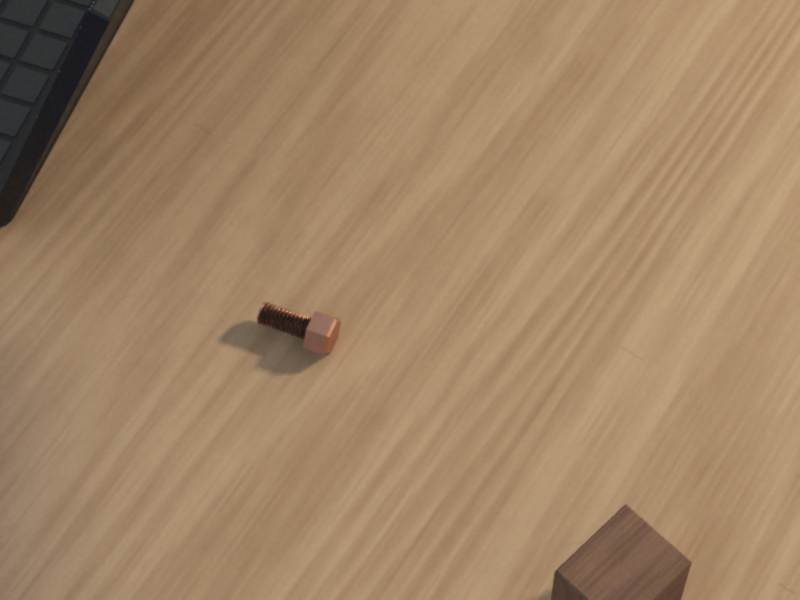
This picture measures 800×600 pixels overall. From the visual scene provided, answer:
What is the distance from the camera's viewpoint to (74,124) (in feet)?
2.893

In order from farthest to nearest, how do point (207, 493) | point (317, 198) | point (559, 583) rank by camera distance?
1. point (317, 198)
2. point (207, 493)
3. point (559, 583)

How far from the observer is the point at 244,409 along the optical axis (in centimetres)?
80.9

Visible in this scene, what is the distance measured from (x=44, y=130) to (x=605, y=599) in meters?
0.276

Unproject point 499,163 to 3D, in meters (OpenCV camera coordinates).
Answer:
(0.043, -0.059, 0.868)

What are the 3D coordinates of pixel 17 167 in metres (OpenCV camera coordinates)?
(-0.153, -0.053, 0.798)

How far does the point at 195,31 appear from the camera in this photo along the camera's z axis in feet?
2.975

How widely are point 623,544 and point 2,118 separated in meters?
0.337

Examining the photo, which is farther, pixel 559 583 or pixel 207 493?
pixel 207 493

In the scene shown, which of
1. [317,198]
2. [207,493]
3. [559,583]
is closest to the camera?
[559,583]

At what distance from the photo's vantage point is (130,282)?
0.840 meters

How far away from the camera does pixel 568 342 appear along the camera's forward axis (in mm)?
823

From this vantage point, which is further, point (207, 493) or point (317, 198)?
point (317, 198)

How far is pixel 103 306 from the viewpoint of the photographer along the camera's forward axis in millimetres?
835

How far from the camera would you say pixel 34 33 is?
0.892 meters

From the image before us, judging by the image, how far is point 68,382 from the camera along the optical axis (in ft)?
2.680

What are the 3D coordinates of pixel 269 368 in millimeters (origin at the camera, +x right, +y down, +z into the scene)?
(-54, 28, 819)

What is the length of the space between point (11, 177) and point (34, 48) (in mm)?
101

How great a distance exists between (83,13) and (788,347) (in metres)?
0.345

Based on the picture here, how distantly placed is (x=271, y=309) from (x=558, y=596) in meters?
0.176

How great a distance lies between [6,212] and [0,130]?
0.048 metres

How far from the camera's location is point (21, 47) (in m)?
0.888
